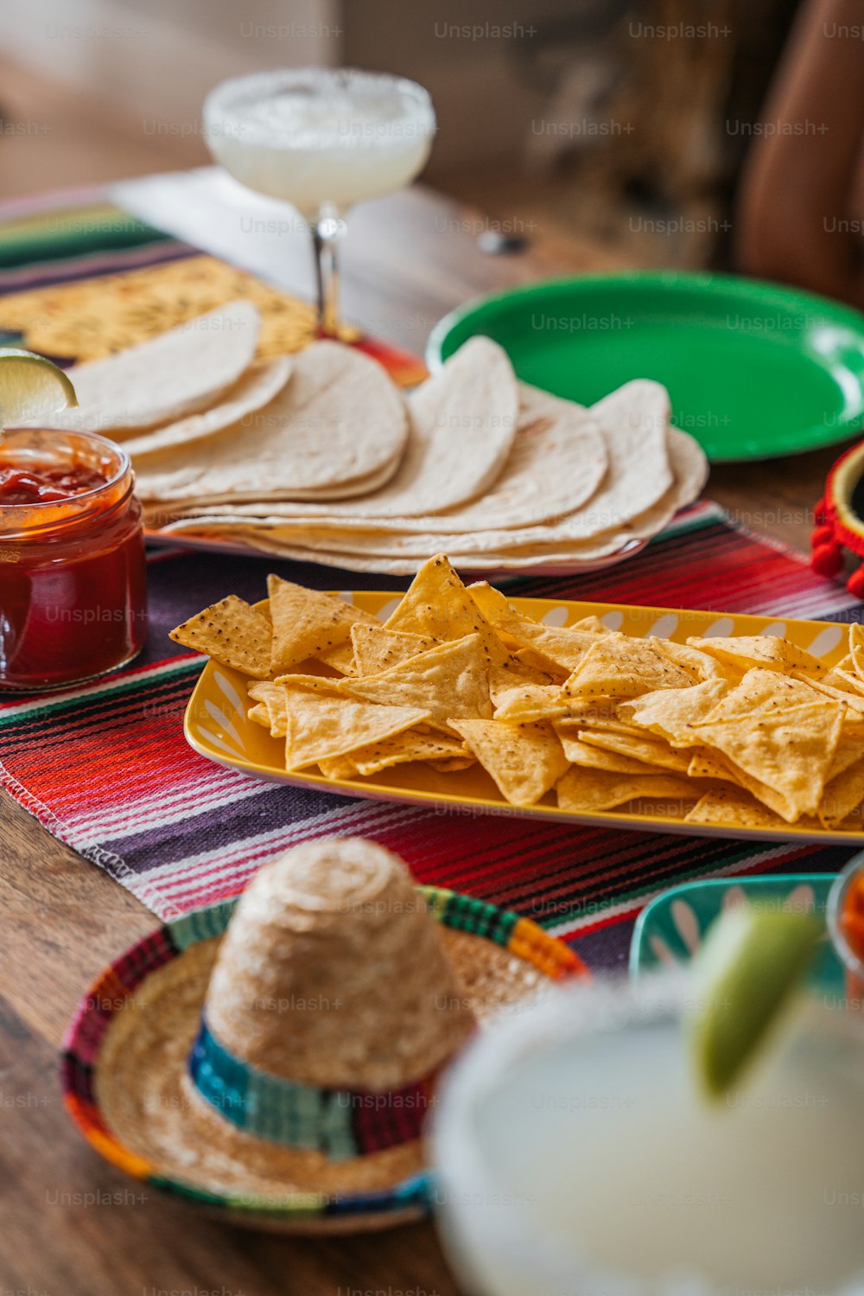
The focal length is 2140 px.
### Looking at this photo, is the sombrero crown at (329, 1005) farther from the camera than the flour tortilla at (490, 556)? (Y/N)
N

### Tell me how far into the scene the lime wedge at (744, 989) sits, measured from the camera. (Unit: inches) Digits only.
18.2

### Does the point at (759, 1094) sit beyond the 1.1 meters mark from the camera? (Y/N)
N

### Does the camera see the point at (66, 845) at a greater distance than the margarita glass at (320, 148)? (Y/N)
N

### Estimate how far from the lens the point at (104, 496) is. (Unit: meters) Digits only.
0.732

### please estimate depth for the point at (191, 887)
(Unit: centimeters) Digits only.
65.2

